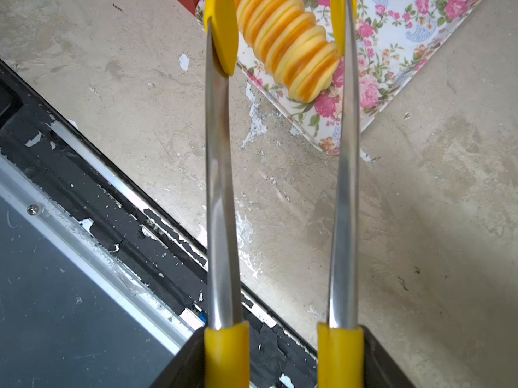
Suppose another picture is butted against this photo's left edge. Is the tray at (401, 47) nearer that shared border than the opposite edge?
no
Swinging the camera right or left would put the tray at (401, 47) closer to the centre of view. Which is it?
right
